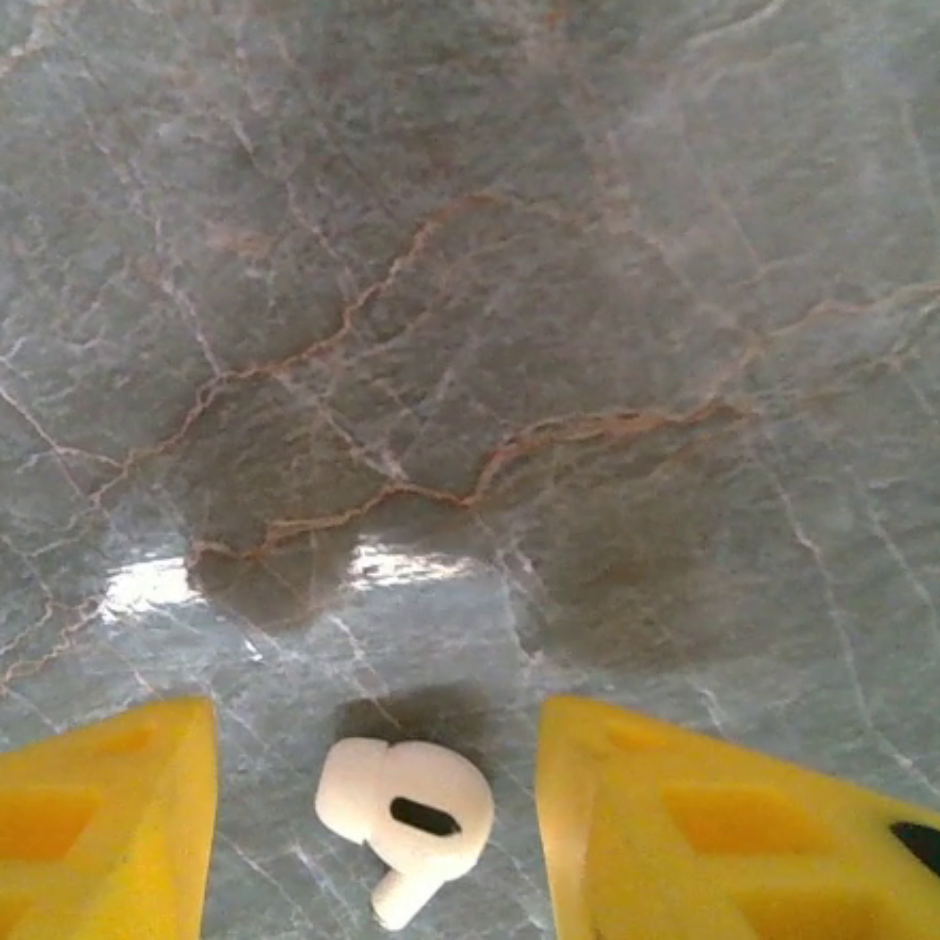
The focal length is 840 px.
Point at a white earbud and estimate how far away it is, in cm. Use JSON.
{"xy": [412, 800], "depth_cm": 10.0}
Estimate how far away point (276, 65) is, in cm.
8.0
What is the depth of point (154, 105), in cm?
8.3
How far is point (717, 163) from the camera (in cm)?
7.9
